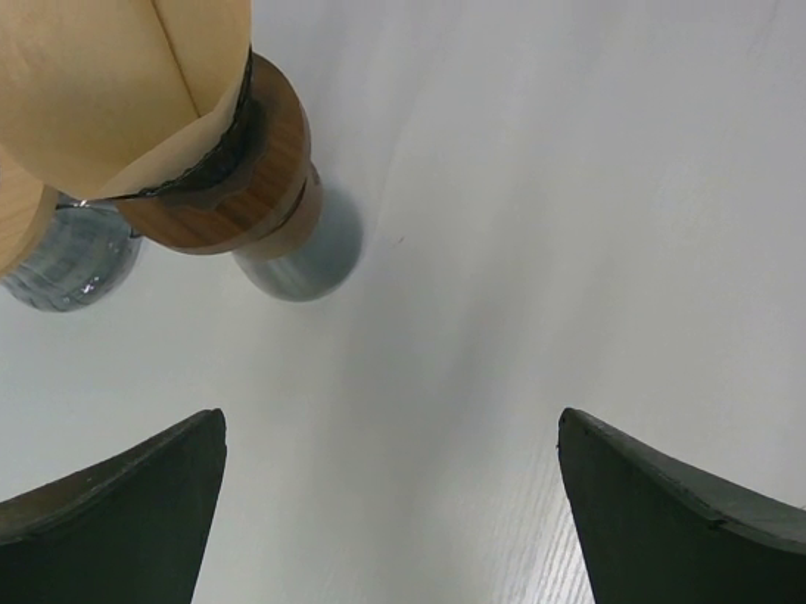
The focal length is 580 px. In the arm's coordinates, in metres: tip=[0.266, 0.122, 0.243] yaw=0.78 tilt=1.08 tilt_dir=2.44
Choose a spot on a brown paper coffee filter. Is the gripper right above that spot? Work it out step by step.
Brown paper coffee filter: at (103, 95)
Spot straight below the gripper: (455, 447)
Offset right in the image ≈ -0.124 m
Offset up in the image ≈ 0.137 m
Image right, in the arm's axes = (cos(yaw), sin(yaw)) = (cos(0.78), sin(0.78)) = (0.711, 0.703)
Image up, in the arm's axes = (-sin(yaw), cos(yaw)) = (-0.703, 0.711)
Move = offset right * image right + offset up * image up = -0.124 * (0.711, 0.703) + 0.137 * (-0.703, 0.711) = (-0.184, 0.010) m
Goal = tip + move = (0.266, 0.122) + (-0.184, 0.010) = (0.082, 0.132) m
Distance to move = sqrt((-0.184)^2 + 0.010^2) = 0.184 m
Lined up (within 0.02 m)? 0.184 >= 0.02, so no
